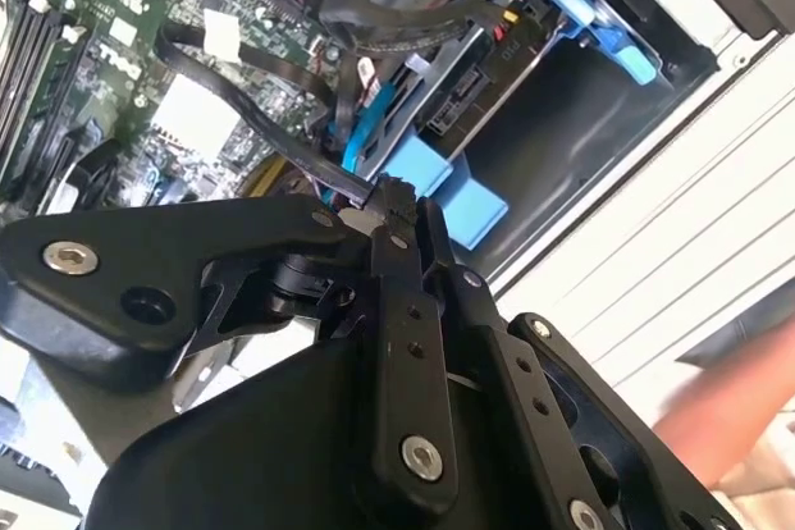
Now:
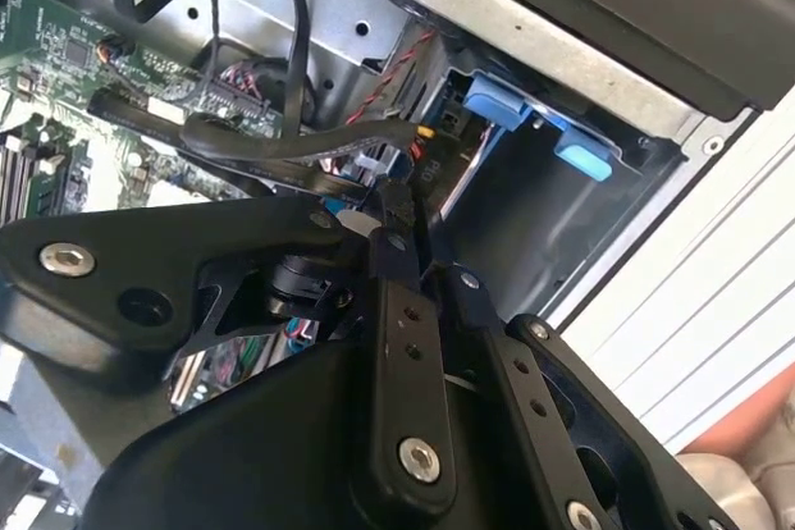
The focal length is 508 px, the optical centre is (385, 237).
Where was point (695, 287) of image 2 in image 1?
[649, 251]
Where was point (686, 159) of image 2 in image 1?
[719, 69]
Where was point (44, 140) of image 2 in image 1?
[68, 7]
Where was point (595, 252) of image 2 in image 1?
[624, 150]
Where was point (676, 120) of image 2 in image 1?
[719, 33]
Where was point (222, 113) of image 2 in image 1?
[259, 13]
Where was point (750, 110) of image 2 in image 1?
[775, 33]
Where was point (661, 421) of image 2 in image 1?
hidden
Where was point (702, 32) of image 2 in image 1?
out of view
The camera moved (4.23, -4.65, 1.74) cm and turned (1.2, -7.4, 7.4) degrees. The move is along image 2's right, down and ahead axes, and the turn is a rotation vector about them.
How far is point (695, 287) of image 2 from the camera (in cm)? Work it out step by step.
Same point in image 1: (649, 251)
Lens distortion: small
Corrected for the turn = (649, 251) rotated by (-1.2, 7.4, -7.4) degrees = (739, 222)
Disparity in y = 222 − 287 = -65 px
Pixels from centre = 222 − 237 = -15 px
Depth = (focal length × move down − pixels from centre × move ahead) ÷ disparity = (508 × (-4.65) − (-15) × 1.74) ÷ (-65) = (-2362.2 − (-26.1)) ÷ (-65) = -2336.1 ÷ (-65) = 35.9 cm
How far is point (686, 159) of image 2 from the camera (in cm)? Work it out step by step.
Same point in image 1: (719, 69)
Lens distortion: small
Corrected for the turn = (719, 69) rotated by (-1.2, 7.4, -7.4) degrees = (792, 15)
Disparity in y = 15 − 159 = -144 px
Pixels from centre = 15 − 237 = -222 px
Depth = (focal length × move down − pixels from centre × move ahead) ÷ disparity = (508 × (-4.65) − (-222) × 1.74) ÷ (-144) = (-2362.2 − (-386.28)) ÷ (-144) = -1975.92 ÷ (-144) = 13.7 cm
